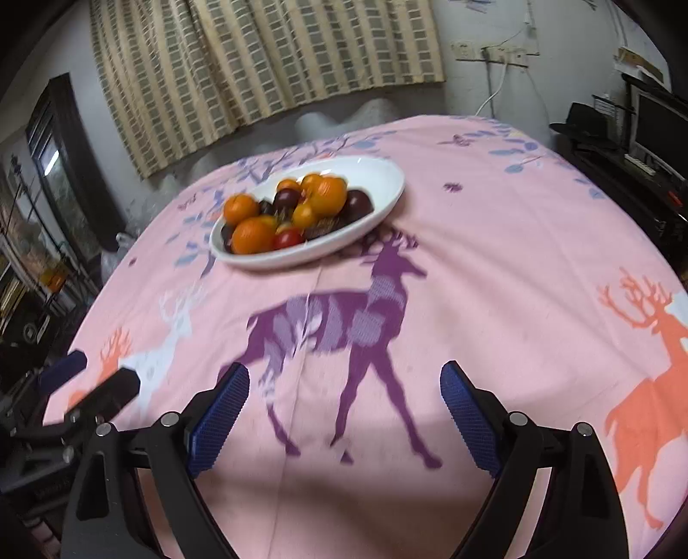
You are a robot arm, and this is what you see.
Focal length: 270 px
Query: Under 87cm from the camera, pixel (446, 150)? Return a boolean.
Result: true
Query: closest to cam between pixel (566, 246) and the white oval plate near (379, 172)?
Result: pixel (566, 246)
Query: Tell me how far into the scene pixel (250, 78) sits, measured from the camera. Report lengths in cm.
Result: 64.4
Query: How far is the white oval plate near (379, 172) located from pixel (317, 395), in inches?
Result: 11.5
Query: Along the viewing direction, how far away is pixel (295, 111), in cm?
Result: 86.3
